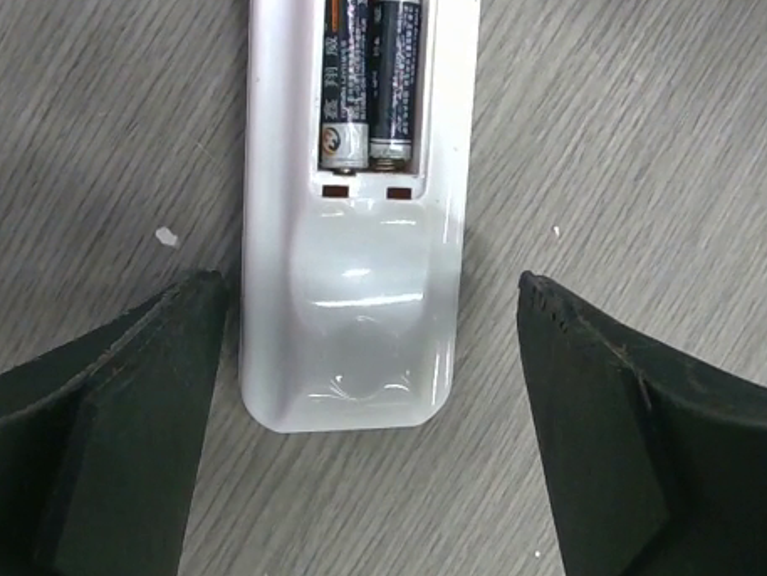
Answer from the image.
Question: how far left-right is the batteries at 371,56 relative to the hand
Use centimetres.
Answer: 0.1 cm to the right

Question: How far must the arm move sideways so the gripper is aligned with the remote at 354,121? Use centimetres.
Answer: 0.3 cm to the left

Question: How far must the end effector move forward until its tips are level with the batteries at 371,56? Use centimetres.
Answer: 3.2 cm

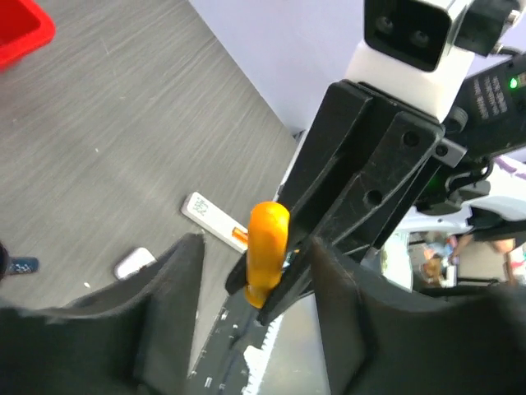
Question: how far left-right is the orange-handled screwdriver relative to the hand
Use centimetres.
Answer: 0.4 cm to the right

